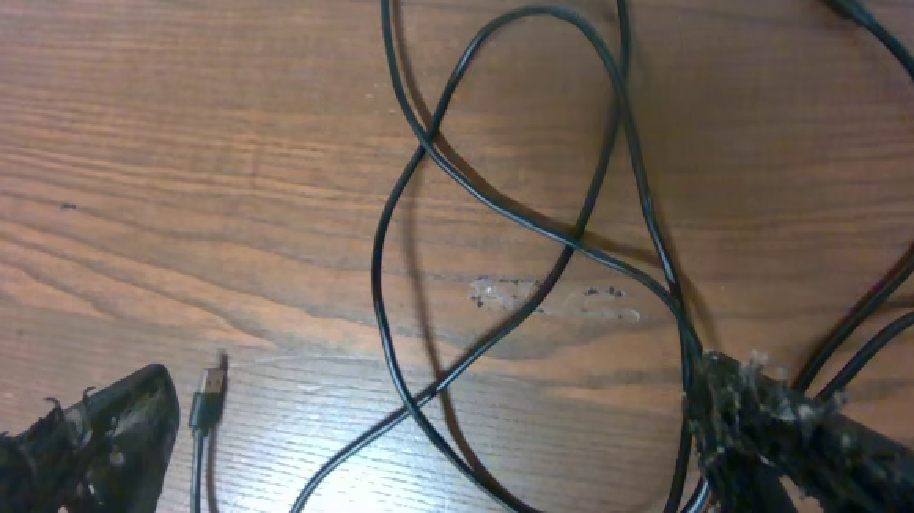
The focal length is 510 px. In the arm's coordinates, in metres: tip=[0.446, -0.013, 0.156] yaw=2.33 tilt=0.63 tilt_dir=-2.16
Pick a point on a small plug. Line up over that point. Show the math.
Small plug: at (210, 392)
Going straight down, the gripper lands at: (473, 358)
Offset right in the image ≈ -0.141 m
Offset up in the image ≈ -0.021 m
Image right, in the arm's axes = (cos(yaw), sin(yaw)) = (cos(2.33), sin(2.33)) = (-0.688, 0.725)
Image up, in the arm's axes = (-sin(yaw), cos(yaw)) = (-0.725, -0.688)
Move = offset right · image right + offset up · image up = -0.141 · (-0.688, 0.725) + (-0.021) · (-0.725, -0.688) = (0.112, -0.088) m
Goal = tip + move = (0.446, -0.013) + (0.112, -0.088) = (0.558, -0.101) m
Length of the move = √(0.112² + (-0.088)²) = 0.142 m
Lined up before the move (within 0.02 m)? 0.142 ≥ 0.02, so no
